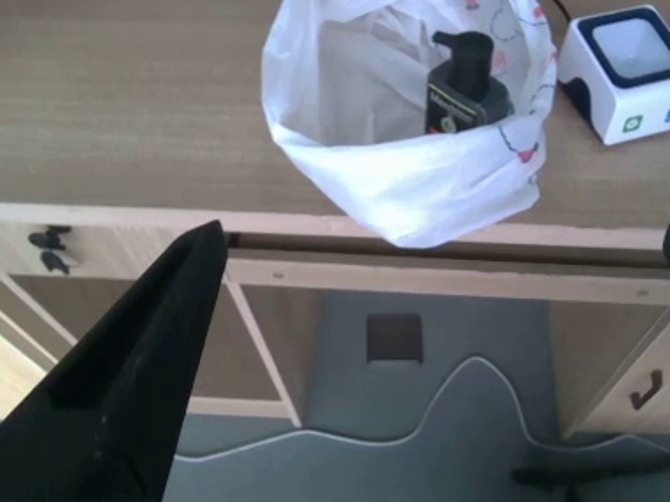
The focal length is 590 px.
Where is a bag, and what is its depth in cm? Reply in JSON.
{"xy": [407, 93], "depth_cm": 57.6}
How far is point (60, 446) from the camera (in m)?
0.076
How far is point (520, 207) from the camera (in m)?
0.493
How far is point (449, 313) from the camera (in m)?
1.251
